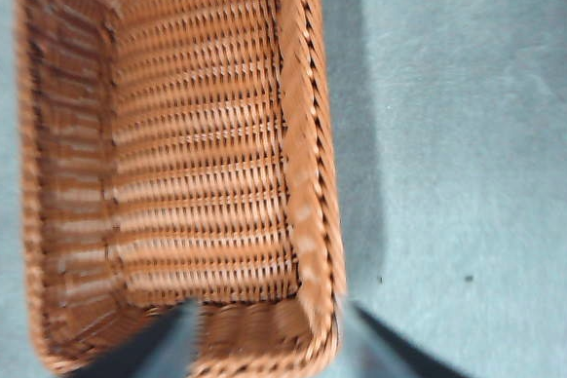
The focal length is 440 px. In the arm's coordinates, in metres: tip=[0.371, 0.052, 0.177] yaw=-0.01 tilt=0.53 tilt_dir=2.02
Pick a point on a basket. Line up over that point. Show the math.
Basket: pixel (181, 175)
Spot straight below the gripper: (319, 289)
Gap right in the picture ≈ -0.104 m
Gap up in the picture ≈ 0.073 m
Picture right, in the arm's axes = (cos(yaw), sin(yaw)) = (cos(-0.01), sin(-0.01)) = (1.000, -0.010)
Picture up, in the arm's axes = (-sin(yaw), cos(yaw)) = (0.010, 1.000)
Move = gap right × picture right + gap up × picture up = -0.104 × (1.000, -0.010) + 0.073 × (0.010, 1.000) = (-0.103, 0.074) m
Goal = tip + move = (0.371, 0.052) + (-0.103, 0.074) = (0.268, 0.126) m
Distance to move = √((-0.103)² + 0.074²) = 0.127 m
Already lined up (within 0.02 m)? 0.127 ≥ 0.02, so no
